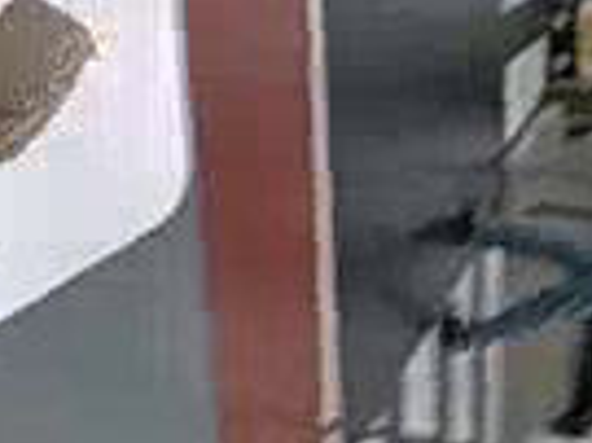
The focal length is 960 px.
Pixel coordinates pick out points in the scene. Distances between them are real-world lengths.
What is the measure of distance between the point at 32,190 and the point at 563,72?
8.63 m

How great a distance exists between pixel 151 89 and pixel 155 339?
173.4cm

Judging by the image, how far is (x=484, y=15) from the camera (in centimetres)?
579.3

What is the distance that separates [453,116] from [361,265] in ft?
5.58

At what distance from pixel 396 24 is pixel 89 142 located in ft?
12.02

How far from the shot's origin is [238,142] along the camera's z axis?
104.80 inches

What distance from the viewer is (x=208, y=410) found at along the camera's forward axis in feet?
8.44

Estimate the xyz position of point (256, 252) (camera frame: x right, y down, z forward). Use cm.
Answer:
(-11.8, 8.4, 283.0)

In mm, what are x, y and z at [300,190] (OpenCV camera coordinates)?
(13, -107, 3135)

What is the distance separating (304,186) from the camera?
125.72 inches

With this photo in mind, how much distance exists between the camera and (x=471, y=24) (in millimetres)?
5451

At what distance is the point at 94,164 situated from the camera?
0.54 metres

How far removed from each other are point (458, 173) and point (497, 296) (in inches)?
63.85

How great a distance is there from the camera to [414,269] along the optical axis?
178.23 inches

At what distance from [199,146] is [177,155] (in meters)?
1.84

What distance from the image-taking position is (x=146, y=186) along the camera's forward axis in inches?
23.27

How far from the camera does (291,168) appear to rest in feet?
10.05

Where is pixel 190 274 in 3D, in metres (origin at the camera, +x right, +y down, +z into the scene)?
(-0.264, 0.126, 2.404)
